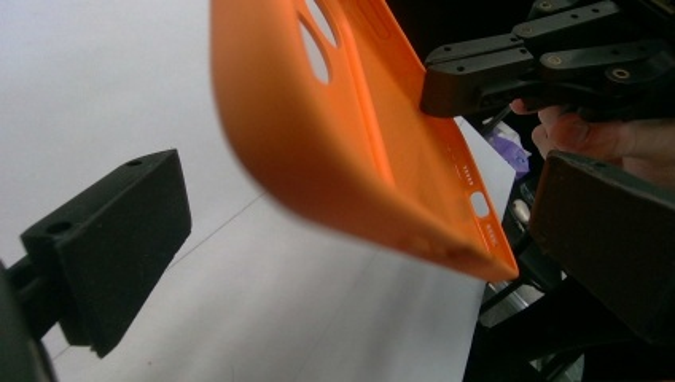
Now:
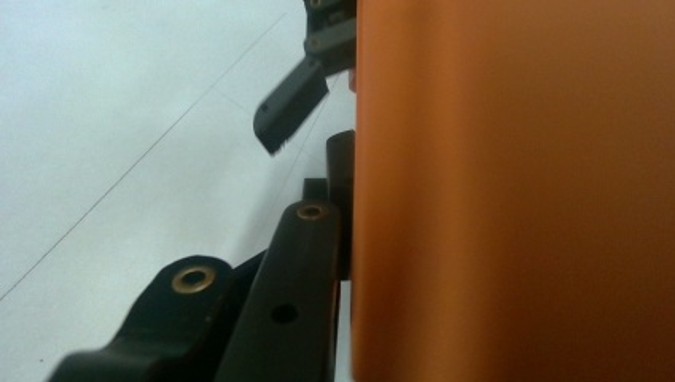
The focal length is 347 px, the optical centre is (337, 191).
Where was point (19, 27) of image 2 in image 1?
[199, 70]
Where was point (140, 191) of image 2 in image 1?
[256, 224]
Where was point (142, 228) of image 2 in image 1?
[250, 259]
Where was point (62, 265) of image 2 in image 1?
[181, 276]
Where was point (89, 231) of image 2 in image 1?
[208, 251]
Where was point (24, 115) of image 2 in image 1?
[185, 139]
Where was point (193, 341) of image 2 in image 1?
on the gripper
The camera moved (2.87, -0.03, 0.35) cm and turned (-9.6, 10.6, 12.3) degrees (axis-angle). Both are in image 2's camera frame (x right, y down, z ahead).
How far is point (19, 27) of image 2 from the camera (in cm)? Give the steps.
Same point in image 1: (199, 70)
Lens distortion: small
Corrected for the turn = (199, 70) rotated by (9.6, -10.6, -12.3) degrees = (69, 30)
Parallax in x = 69 − 19 = 50 px
Pixels from centre = 69 − 337 = -268 px
Depth = (focal length × move right − pixels from centre × move ahead) / parallax = (347 × 2.87 − (-268) × 0.35) / 50 = (995.89 − (-93.8)) / 50 = 1089.69 / 50 = 21.8 cm
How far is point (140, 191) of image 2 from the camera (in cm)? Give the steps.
Same point in image 1: (256, 224)
Lens distortion: small
Corrected for the turn = (256, 224) rotated by (9.6, -10.6, -12.3) degrees = (189, 191)
Parallax in x = 189 − 140 = 49 px
Pixels from centre = 189 − 337 = -148 px
Depth = (focal length × move right − pixels from centre × move ahead) / parallax = (347 × 2.87 − (-148) × 0.35) / 49 = (995.89 − (-51.8)) / 49 = 1047.69 / 49 = 21.4 cm
